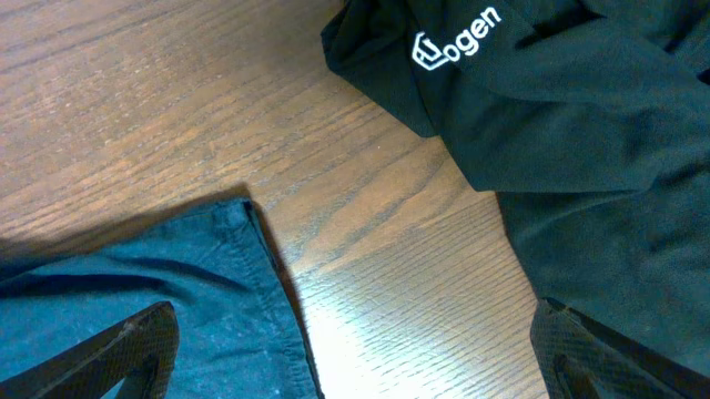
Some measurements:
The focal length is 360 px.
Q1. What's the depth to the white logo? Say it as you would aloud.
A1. twenty centimetres

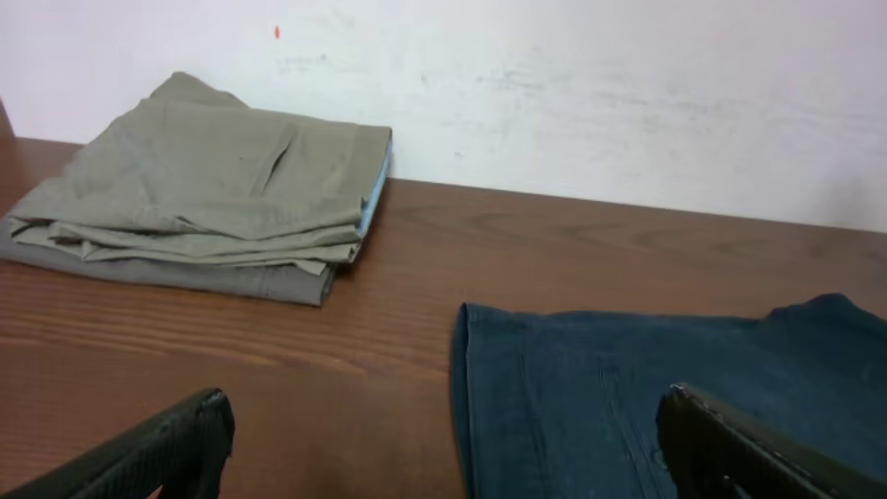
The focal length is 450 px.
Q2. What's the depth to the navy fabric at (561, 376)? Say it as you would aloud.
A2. thirty-three centimetres

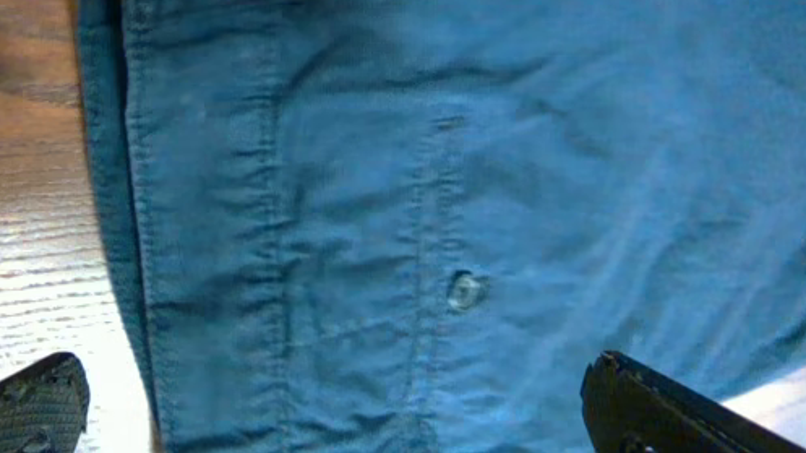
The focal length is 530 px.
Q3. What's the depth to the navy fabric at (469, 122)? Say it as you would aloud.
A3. twenty centimetres

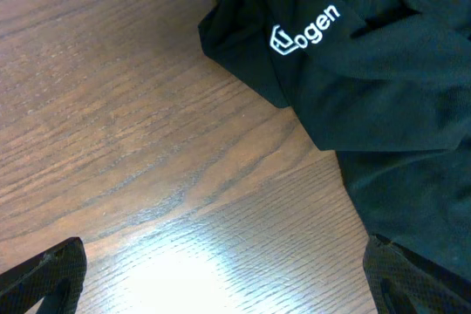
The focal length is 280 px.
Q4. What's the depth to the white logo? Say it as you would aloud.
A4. twenty centimetres

